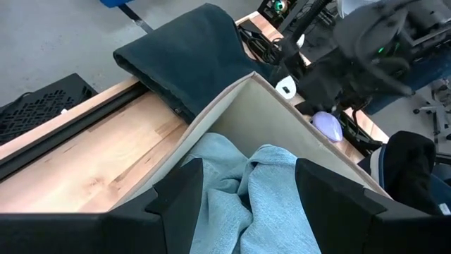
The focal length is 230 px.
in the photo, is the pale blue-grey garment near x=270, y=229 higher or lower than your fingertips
In the photo, the pale blue-grey garment near x=270, y=229 appears lower than the fingertips.
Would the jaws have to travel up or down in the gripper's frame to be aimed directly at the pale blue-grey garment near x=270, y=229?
It's down in the gripper's frame.
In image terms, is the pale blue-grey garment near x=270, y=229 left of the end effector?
No.
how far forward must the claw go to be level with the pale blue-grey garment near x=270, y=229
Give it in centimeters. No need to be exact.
I'd say 8 cm.
